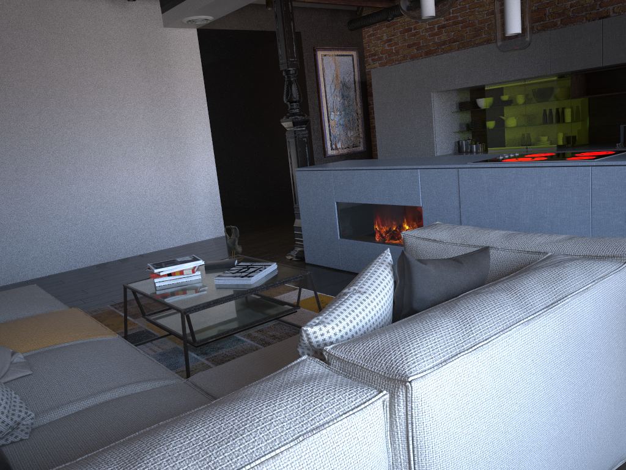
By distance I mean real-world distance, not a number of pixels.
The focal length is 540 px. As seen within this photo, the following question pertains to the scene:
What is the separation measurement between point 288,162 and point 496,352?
22.5 feet

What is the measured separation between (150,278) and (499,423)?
2154 mm

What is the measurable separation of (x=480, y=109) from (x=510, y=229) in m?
3.82

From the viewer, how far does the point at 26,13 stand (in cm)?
513

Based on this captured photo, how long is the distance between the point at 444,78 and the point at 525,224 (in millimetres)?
3411

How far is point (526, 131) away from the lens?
225 inches

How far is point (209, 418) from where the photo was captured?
0.95 metres

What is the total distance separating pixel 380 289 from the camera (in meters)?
1.48

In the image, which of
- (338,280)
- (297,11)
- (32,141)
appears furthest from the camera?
(297,11)

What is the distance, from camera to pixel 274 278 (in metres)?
2.83

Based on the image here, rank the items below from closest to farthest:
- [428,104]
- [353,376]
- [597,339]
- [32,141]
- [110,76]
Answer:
1. [353,376]
2. [597,339]
3. [32,141]
4. [110,76]
5. [428,104]

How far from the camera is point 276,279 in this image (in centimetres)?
279

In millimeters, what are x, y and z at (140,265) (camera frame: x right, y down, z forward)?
(-1722, 274, 5426)

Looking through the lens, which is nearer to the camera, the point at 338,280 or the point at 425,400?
the point at 425,400

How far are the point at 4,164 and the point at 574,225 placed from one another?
4902 mm

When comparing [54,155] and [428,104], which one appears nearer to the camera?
[54,155]

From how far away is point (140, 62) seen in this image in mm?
5829

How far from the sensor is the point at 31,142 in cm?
525

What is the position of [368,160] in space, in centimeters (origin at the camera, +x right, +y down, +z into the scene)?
(47, -66, 459)

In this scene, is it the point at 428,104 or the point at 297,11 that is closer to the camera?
the point at 428,104

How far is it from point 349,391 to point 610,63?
15.5 feet

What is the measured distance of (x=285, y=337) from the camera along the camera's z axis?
3.08m

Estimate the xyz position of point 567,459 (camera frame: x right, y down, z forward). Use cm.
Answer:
(64, 56, 136)
